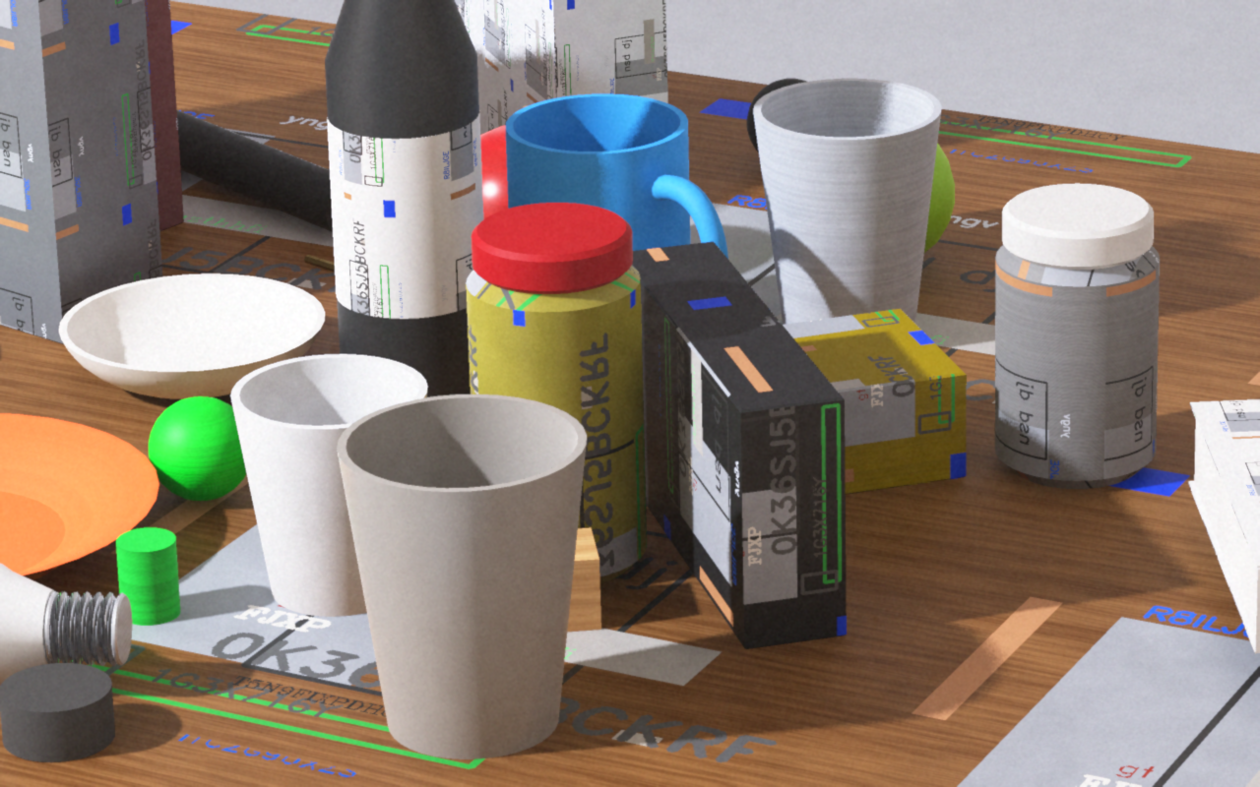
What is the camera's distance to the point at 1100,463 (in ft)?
5.959

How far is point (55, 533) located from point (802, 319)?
33.3 centimetres

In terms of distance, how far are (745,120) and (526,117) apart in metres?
0.289

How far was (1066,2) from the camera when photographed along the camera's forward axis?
4793 millimetres

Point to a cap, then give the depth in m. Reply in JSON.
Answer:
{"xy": [57, 712], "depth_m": 1.626}

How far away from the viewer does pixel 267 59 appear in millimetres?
2330

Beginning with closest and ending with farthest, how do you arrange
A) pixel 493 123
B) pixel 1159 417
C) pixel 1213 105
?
pixel 1159 417
pixel 493 123
pixel 1213 105

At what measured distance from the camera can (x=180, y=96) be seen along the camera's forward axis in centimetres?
228.1

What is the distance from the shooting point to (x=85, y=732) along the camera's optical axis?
1.633 metres

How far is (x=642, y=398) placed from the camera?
1747 millimetres

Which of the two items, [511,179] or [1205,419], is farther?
[511,179]

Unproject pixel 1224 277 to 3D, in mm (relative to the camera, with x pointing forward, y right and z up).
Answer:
(2027, 250, 49)

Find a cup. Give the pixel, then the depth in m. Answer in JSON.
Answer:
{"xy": [848, 194], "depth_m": 1.916}

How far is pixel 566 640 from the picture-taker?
1.640m

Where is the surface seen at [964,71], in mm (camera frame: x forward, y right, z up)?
(4603, 320, 308)

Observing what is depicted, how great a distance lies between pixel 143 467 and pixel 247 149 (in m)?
0.347

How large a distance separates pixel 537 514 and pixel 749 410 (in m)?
0.110

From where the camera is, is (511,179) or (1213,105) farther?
(1213,105)

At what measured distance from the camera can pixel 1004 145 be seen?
2189 millimetres
